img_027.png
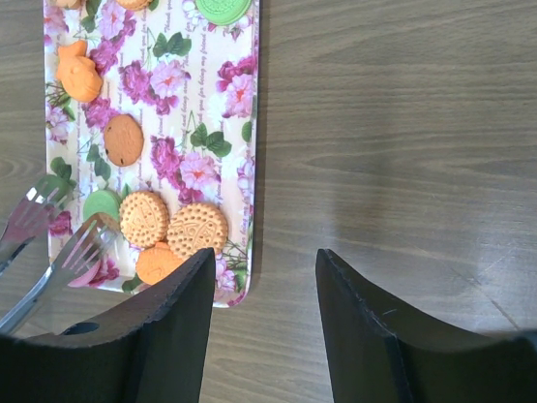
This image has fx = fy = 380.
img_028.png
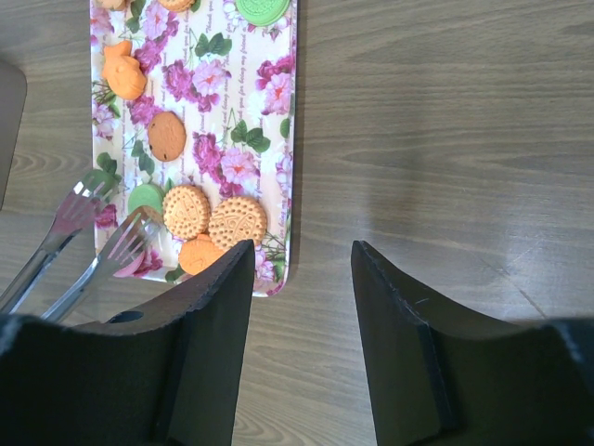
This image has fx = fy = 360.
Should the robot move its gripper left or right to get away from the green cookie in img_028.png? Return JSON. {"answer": "right"}
